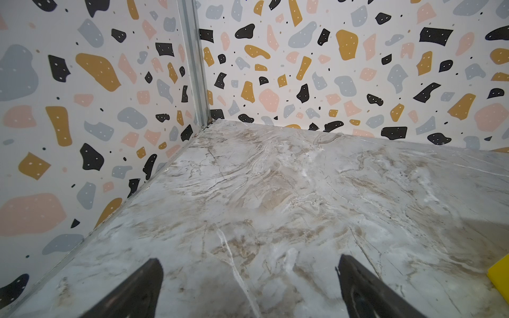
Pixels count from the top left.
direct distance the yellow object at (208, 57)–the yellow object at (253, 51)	125mm
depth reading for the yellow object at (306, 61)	425mm
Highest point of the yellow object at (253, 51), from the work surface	159mm
